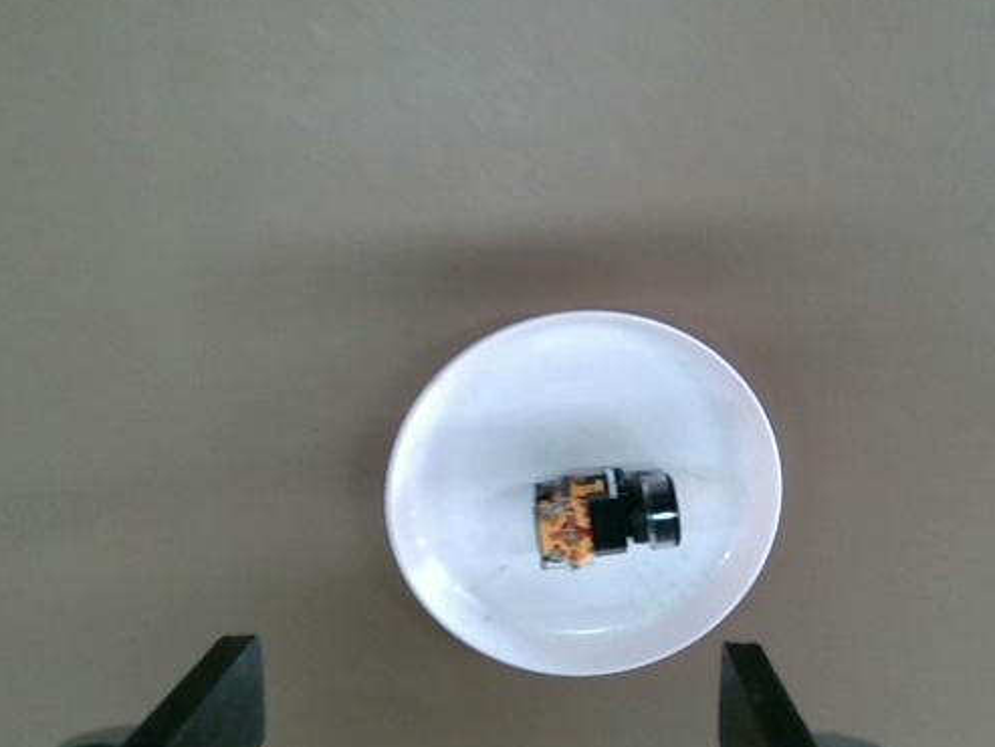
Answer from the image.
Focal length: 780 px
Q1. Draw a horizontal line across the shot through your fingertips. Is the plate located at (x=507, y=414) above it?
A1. Yes.

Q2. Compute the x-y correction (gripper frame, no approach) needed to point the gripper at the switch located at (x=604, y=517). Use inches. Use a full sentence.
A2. To center the switch located at (x=604, y=517) on the tool axis, the gripper moves 1.5 inches right and 1.0 inches down.

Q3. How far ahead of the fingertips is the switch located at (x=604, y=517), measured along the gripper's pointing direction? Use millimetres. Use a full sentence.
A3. Along the gripper's pointing direction, the switch located at (x=604, y=517) lies ahead of the fingertips by 189 millimetres.

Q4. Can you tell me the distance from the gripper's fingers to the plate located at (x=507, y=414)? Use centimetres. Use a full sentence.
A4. Right now, the plate located at (x=507, y=414) is 21.0 centimetres from the gripper tips.

